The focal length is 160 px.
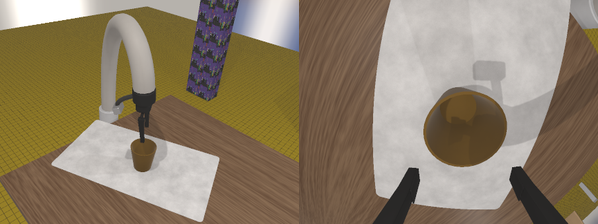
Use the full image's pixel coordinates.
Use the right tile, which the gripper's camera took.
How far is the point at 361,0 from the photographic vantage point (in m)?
0.19

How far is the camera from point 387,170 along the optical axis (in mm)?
297

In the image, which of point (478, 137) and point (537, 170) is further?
point (537, 170)

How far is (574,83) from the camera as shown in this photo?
9.88 inches

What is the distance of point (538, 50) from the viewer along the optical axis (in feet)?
0.75

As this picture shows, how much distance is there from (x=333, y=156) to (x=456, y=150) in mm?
283

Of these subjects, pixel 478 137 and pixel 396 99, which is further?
pixel 396 99

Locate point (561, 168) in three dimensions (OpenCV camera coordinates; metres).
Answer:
(0.295, 0.151, 0.327)

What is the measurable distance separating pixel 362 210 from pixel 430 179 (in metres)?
0.25

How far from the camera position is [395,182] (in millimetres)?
308

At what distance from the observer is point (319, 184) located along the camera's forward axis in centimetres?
31.9

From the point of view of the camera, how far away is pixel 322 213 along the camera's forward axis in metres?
0.37

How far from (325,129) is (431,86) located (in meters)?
0.24

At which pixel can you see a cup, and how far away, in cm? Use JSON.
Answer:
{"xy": [464, 127], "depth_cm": 25.1}

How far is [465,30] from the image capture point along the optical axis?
0.22m

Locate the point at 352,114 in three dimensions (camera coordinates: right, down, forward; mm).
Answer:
(-174, 6, 254)

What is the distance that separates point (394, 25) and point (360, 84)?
0.11 meters
